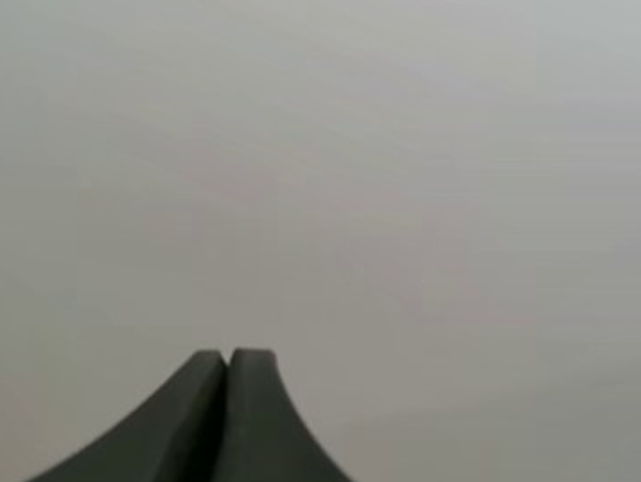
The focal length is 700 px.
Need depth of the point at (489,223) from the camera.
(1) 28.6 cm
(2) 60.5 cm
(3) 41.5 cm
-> (3)
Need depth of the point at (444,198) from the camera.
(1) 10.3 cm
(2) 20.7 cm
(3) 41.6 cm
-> (3)
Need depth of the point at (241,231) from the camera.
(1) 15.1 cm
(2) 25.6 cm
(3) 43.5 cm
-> (3)
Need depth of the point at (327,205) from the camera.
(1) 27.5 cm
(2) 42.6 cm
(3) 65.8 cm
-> (2)
